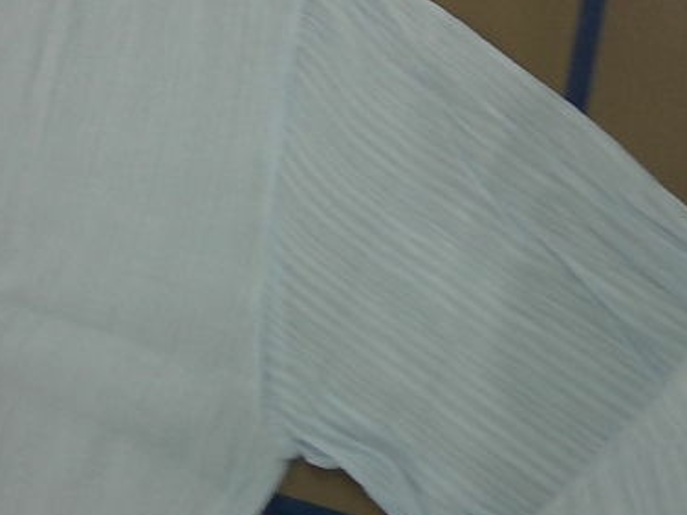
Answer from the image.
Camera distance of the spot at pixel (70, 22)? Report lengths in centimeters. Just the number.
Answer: 41.5
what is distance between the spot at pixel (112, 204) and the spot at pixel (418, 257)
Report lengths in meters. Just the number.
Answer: 0.145
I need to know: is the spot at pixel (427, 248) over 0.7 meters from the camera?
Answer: No.
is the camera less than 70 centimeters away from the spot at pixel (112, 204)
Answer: Yes.
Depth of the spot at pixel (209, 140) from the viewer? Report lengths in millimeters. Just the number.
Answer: 373
